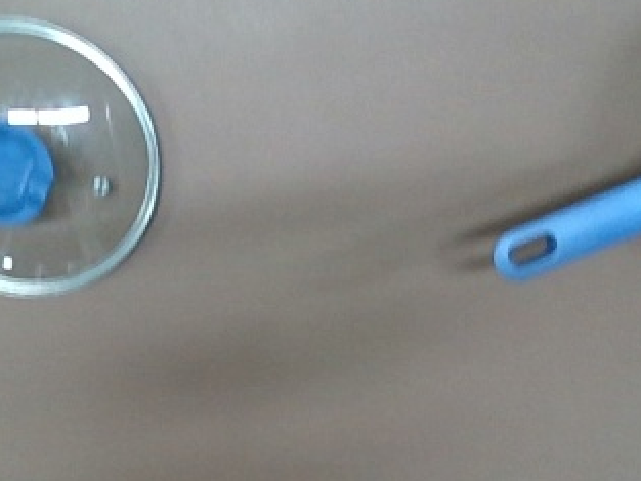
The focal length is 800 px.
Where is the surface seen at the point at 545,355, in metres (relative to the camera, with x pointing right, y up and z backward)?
(0.160, -0.082, -0.561)

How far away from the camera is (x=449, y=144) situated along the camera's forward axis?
52.4 centimetres

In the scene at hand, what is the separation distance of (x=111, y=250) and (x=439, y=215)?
21.7cm

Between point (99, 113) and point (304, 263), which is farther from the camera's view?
point (304, 263)

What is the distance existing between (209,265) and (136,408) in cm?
11.6

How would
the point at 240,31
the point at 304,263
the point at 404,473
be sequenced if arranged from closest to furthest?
the point at 240,31, the point at 304,263, the point at 404,473

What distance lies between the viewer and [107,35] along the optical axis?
1.622ft

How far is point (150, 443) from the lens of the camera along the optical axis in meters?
0.553

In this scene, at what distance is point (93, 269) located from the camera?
0.517 m

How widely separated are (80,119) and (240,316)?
16.3 centimetres

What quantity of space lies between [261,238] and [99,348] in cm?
13.5

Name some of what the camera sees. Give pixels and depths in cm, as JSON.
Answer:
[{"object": "lid", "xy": [19, 154], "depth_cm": 46.3}]

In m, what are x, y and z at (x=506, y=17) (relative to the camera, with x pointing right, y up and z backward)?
(0.117, 0.139, -0.510)

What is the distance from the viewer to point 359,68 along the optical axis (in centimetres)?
51.0

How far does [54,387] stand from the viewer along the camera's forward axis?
1.769 feet

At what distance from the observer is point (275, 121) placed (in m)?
0.513

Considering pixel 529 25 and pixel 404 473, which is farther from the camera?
pixel 404 473

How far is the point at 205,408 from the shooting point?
0.551 metres
